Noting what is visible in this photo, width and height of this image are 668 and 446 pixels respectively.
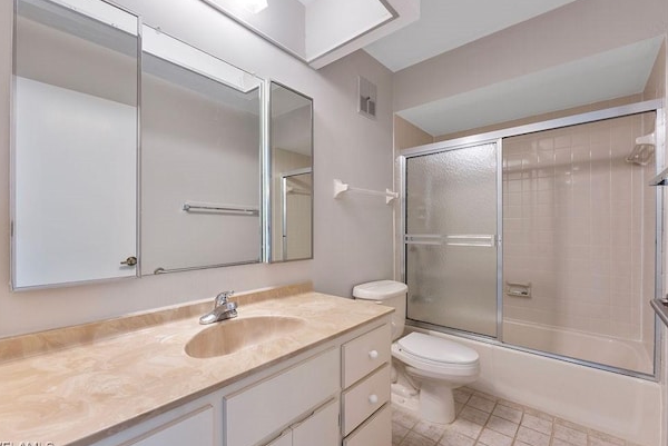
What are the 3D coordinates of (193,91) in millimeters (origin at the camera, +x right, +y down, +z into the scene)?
(-604, -565, 1223)

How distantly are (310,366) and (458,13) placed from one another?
84.2 inches

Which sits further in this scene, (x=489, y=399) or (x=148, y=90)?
(x=489, y=399)

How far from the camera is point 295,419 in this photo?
0.87 meters

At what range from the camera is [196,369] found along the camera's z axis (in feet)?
2.41

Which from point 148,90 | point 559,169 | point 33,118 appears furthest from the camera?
point 559,169

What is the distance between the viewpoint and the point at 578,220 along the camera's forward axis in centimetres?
237

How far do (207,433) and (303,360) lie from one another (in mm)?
310

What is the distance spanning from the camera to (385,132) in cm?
236

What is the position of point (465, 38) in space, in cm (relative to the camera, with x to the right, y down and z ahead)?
(93, -130, 201)

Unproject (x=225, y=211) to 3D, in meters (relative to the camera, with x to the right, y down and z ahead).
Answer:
(-0.51, -0.05, 1.33)

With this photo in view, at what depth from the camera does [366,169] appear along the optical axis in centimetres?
214

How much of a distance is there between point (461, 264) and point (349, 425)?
1632mm

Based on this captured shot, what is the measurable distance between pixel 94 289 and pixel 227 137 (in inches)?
31.4

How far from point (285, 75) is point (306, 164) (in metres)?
0.49

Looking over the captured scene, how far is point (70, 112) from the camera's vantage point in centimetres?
89

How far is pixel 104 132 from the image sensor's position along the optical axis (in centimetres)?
96

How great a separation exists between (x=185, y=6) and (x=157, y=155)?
2.09ft

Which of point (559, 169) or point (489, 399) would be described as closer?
point (489, 399)

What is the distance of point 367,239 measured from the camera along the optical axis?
2.14m

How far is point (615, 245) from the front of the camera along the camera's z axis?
2.20 metres

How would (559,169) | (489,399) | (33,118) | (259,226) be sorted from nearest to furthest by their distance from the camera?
(33,118), (259,226), (489,399), (559,169)

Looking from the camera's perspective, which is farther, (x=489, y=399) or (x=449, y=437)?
(x=489, y=399)
